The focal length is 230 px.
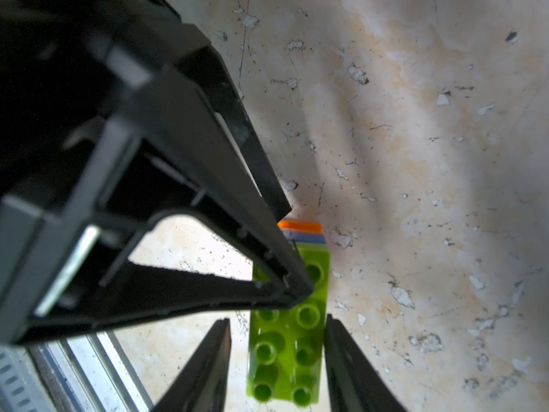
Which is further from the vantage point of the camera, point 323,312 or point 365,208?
point 365,208

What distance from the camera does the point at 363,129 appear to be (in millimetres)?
148

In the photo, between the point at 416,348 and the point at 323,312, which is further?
the point at 416,348

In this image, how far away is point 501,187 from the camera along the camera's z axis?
0.469 feet

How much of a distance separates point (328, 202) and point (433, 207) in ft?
0.212

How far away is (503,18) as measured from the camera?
5.18 inches

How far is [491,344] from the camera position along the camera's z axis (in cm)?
15.6

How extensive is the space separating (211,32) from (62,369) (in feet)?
0.934

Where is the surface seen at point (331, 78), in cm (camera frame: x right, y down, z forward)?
(3.6, -7.5, 14.7)

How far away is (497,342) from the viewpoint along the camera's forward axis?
155 mm

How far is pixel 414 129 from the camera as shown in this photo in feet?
0.475

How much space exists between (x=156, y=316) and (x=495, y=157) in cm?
19.2

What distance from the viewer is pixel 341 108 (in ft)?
0.486

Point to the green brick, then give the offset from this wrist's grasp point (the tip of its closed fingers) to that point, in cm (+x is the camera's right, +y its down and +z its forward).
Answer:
(286,350), offset (0.7, 0.4, -0.4)

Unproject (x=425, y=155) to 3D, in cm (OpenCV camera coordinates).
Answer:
(9.3, -2.9, 14.6)

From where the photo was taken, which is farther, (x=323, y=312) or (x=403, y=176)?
(x=403, y=176)

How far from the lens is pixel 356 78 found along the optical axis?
145mm

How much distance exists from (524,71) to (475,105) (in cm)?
2.8
